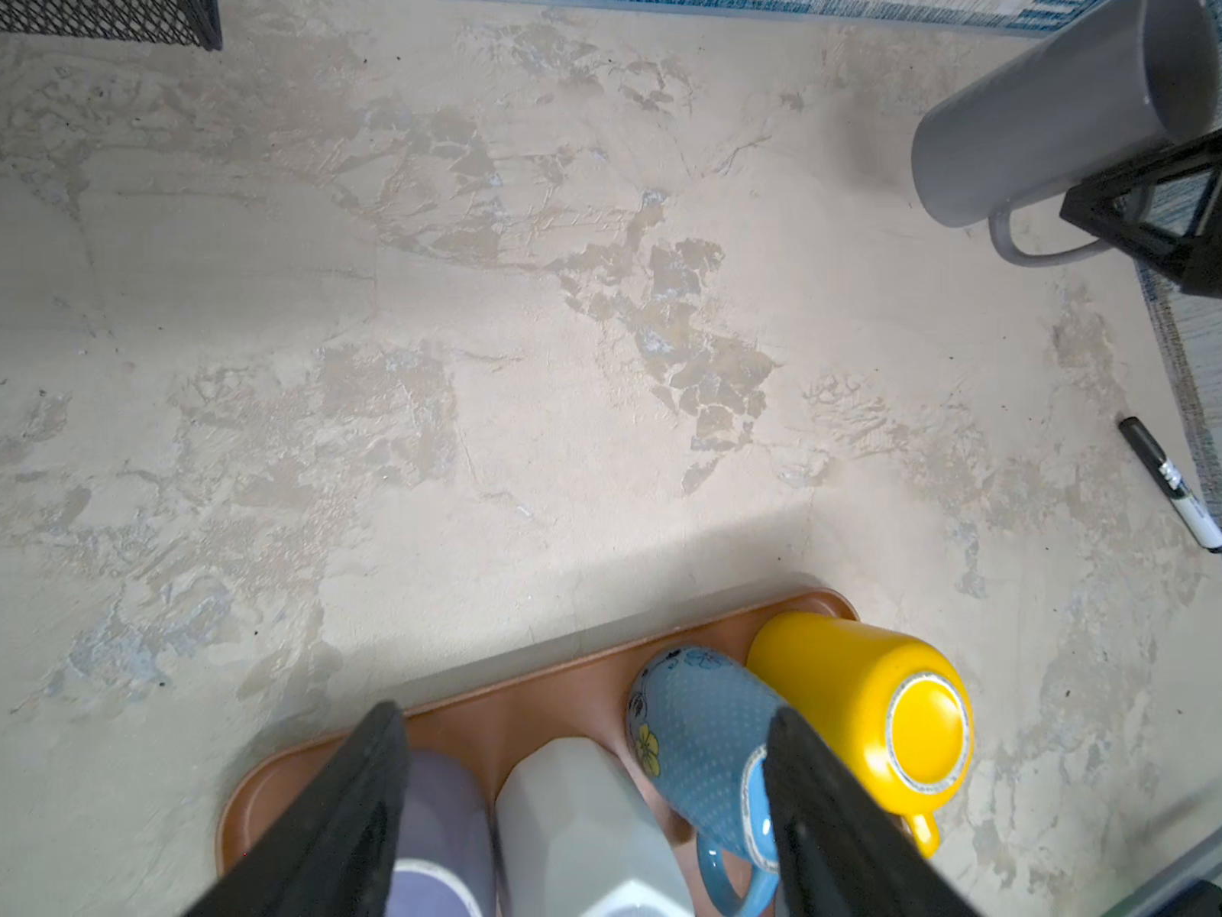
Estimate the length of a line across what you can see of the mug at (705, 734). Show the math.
Real size ≈ 11.8 cm
Edges: (699, 867), (709, 648)
Size in the image = √((709 - 699)² + (867 - 648)²) = 219 px
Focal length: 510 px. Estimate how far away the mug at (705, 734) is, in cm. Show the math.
Depth = focal length × real size / size in the image = 510 × 11.8 / 219 = 27.5 cm
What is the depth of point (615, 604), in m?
0.320
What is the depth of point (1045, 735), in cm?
39.9
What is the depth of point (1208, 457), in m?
0.507
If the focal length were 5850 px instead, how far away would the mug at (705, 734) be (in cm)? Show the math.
Depth = focal length × real size / size in the image = 5850 × 11.8 / 219 = 315.2 cm
